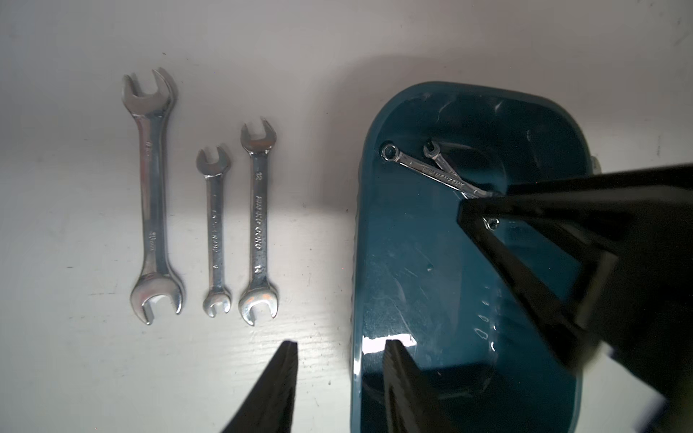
The fingertips would come level with the long wrench seen at [391, 154] after a forward move of 14.4 centimetres.
In the gripper's frame, the long wrench seen at [391, 154] sits relative to its pointing line, up or down, at 3.6 centimetres up.
Along the gripper's pointing direction, the big wrench seen at [261, 293] lies ahead of the fingertips by 7.9 centimetres.
The big wrench seen at [261, 293] lies to the gripper's left.
The TCP must translate sideways to align with the long wrench seen at [391, 154], by 4.1 centimetres to the right.
